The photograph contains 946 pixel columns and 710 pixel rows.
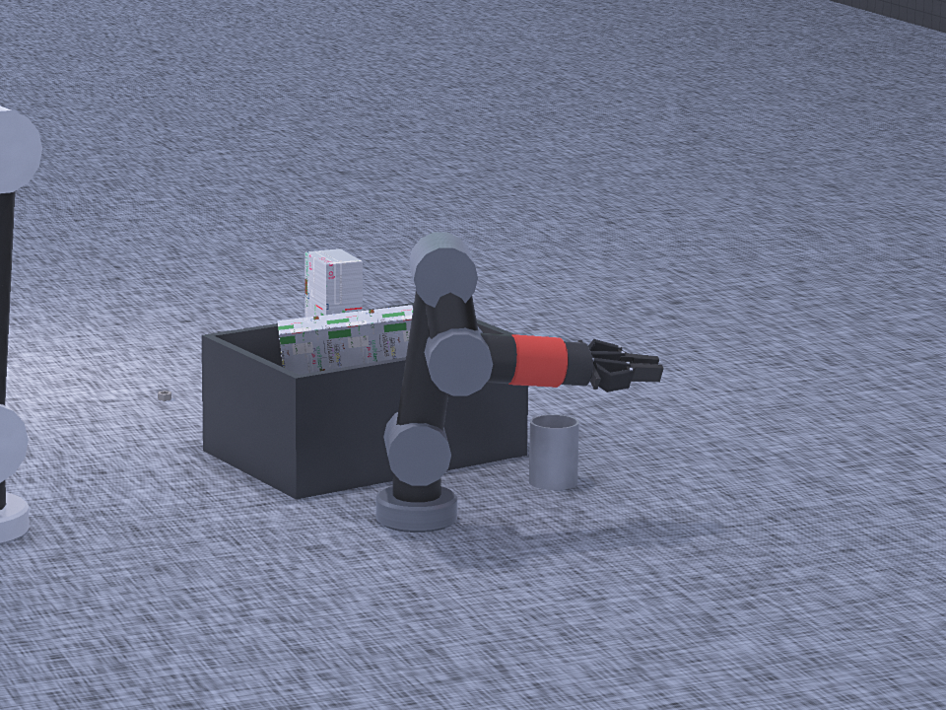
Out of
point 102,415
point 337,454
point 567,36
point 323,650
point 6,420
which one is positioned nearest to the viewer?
point 323,650

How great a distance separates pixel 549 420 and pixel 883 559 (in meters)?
0.542

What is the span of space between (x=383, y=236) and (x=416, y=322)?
1.699 meters

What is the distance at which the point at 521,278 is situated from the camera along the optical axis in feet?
16.799

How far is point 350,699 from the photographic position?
322.6cm

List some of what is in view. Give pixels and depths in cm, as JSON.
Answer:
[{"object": "box", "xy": [344, 339], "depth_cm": 401.3}]

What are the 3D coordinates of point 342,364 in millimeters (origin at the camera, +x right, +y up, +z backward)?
(-182, -13, -4031)

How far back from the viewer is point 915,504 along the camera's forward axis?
3920 millimetres

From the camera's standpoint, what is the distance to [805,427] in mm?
4261

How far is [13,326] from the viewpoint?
4759mm

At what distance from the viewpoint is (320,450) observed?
3911mm

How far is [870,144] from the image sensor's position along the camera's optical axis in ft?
20.794

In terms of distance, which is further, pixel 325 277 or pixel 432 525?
pixel 325 277

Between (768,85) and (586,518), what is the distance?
132.11 inches

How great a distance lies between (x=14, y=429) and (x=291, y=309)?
1240 mm

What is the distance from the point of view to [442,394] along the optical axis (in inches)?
148.12

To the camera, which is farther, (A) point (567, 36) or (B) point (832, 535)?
(A) point (567, 36)

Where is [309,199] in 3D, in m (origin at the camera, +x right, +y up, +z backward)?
(-0.322, 0.307, -5.726)
